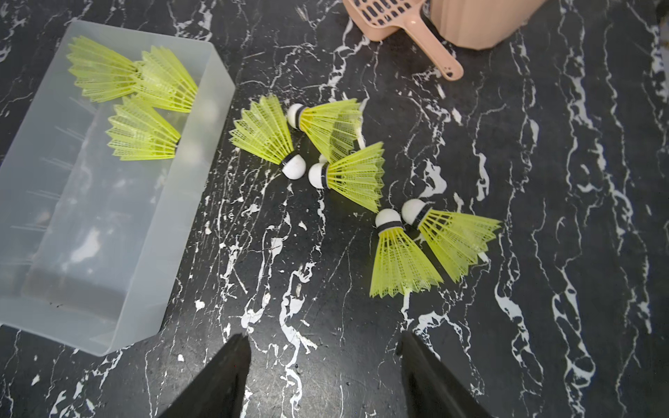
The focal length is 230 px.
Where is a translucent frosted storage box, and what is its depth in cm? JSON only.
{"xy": [96, 215], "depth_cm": 27.5}
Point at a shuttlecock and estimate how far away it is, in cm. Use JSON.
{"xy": [261, 135], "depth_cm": 24.0}
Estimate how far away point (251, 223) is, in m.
0.267
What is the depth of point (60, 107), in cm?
26.7
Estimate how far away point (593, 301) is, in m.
0.235
